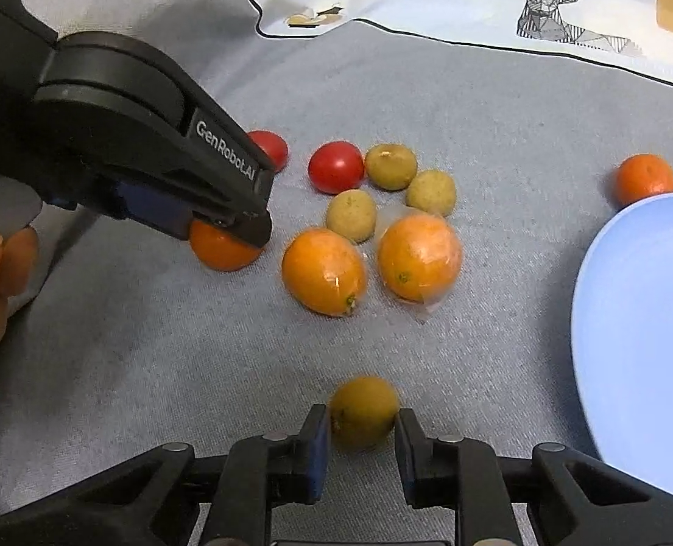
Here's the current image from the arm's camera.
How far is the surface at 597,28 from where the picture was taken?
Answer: approx. 348 millimeters
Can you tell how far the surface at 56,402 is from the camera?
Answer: approx. 209 millimeters
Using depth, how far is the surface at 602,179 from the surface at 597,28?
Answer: approx. 237 millimeters
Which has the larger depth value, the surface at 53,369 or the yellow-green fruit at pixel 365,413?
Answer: the surface at 53,369
